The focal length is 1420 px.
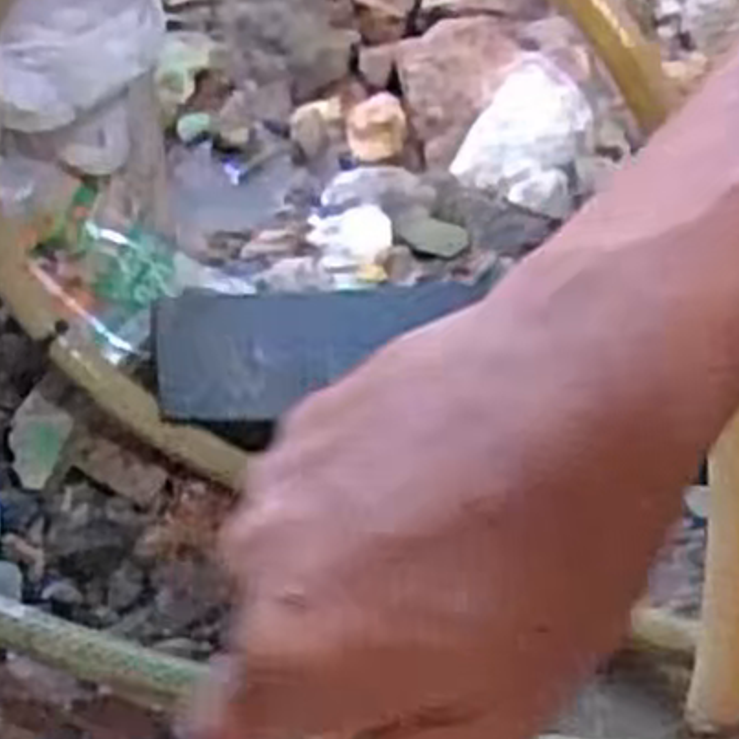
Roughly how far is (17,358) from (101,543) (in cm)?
11.8

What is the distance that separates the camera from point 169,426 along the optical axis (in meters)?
0.669

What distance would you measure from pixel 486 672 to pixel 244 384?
15.13 inches

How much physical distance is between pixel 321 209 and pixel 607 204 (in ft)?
1.716

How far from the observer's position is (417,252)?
0.804m

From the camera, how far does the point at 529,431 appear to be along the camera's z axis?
0.993 ft

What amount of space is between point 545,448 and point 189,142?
645mm

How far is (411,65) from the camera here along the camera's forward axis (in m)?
0.936

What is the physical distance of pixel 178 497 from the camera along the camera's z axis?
27.05 inches

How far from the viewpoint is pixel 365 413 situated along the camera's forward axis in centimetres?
32.9

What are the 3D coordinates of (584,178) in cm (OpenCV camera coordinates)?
(12.3, -11.2, 84.4)

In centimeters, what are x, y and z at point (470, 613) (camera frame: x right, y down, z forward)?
(2.0, 4.9, 29.9)

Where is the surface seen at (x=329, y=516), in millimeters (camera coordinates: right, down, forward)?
(-9, 32, 314)

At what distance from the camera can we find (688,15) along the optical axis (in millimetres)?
996

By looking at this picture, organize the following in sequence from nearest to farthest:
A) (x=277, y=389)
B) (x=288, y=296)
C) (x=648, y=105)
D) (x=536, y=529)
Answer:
(x=536, y=529), (x=648, y=105), (x=277, y=389), (x=288, y=296)

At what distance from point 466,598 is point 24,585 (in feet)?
1.305

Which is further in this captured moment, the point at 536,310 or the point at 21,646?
the point at 21,646

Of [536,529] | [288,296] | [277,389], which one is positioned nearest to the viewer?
[536,529]

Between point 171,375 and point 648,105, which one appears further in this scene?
point 171,375

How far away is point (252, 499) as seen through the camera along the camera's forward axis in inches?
13.05

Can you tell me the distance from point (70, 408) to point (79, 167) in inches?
5.08

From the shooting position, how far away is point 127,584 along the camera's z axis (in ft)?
2.183
